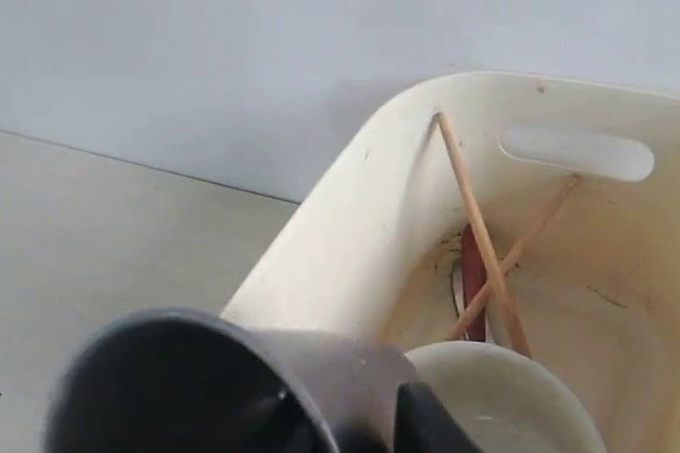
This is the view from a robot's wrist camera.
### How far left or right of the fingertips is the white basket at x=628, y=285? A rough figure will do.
About 16 cm to the right, I think.

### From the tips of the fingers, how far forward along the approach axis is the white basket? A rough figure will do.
About 22 cm, forward only.

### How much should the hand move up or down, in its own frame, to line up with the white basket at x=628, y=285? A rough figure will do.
Shift 6 cm down.

